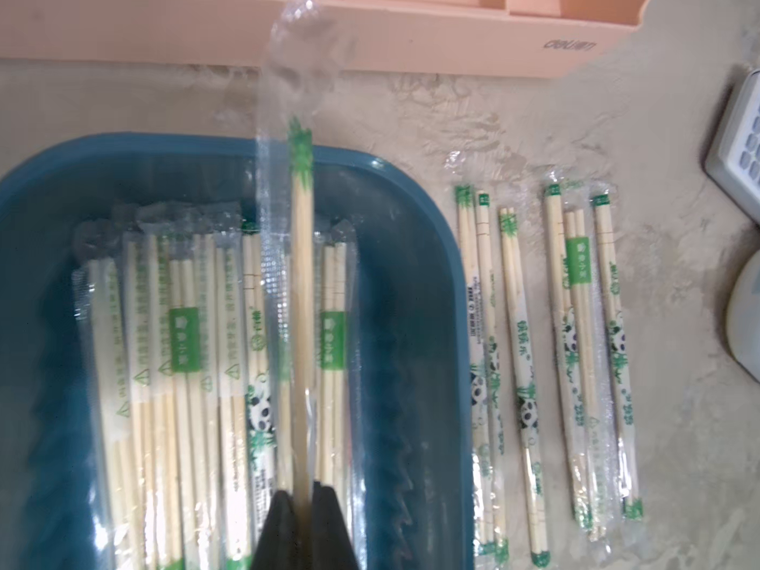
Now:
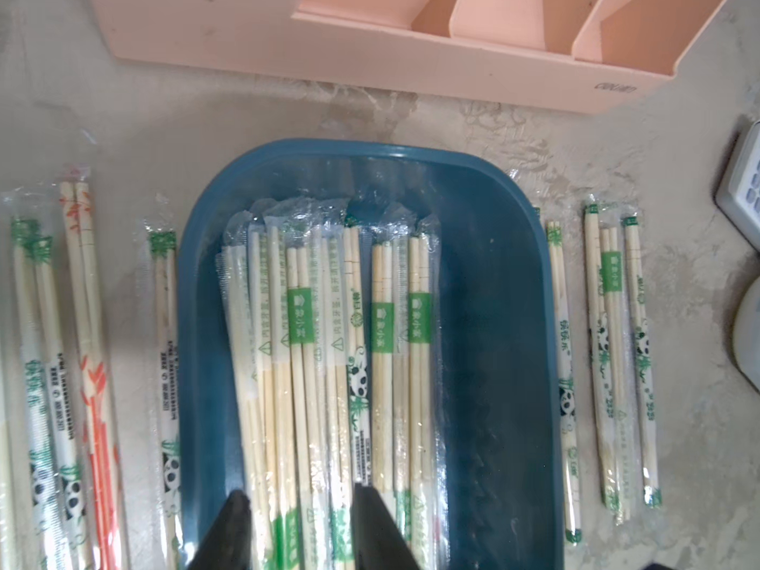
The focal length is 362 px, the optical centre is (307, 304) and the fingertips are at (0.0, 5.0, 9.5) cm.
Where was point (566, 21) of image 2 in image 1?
out of view
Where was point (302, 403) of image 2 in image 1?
[187, 441]
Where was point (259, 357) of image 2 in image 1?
[133, 387]
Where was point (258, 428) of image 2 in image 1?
[130, 471]
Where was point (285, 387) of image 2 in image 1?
[165, 423]
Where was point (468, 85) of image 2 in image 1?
[383, 55]
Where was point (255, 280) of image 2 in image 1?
[129, 298]
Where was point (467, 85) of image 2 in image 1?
[382, 55]
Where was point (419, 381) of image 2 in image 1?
[331, 411]
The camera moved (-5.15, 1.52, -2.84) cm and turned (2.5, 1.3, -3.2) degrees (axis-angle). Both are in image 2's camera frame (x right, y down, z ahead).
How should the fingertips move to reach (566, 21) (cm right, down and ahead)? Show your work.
Match in image 1: out of view, so can't triangulate
Depth ≈ 19.2 cm
Right of the camera ≈ 13.9 cm
Down from the camera ≈ -14.1 cm
Offset = (right, down, depth) − fingertips = (13.9, -14.1, 19.2) − (0.0, 5.0, 9.5) = (13.9, -19.1, 9.7) cm
Is that point where the fingertips would close? no
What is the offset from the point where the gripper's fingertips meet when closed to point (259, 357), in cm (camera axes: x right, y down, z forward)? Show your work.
Match in image 1: (133, 387)
Lens distortion: small
Corrected for the turn = (133, 387) rotated by (-2.5, -1.3, 3.2) degrees = (116, 395)
Parallax in x = 116 − 259 = -143 px
Pixels from centre = 116 − 307 = -191 px
Depth = (focal length × move right − pixels from centre × move ahead) / parallax = (362 × (-5.15) − (-191) × (-2.84)) / (-143) = (-1864.3 − 542.44) / (-143) = -2406.74 / (-143) = 16.8 cm
Right of the camera ≈ -2.2 cm
Down from the camera ≈ 2.3 cm
Offset = (right, down, depth) − fingertips = (-2.2, 2.3, 16.8) − (0.0, 5.0, 9.5) = (-2.2, -2.7, 7.3) cm
Is that point where the fingertips would close? no
